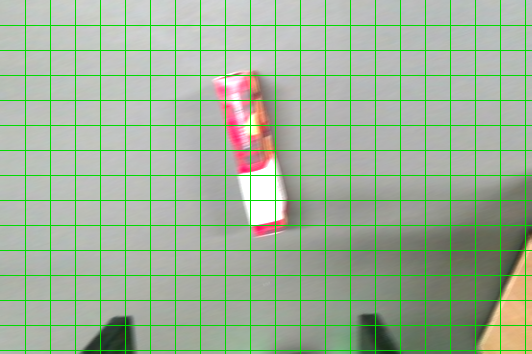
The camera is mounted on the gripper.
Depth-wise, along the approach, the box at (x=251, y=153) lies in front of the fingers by thirty-four centimetres.
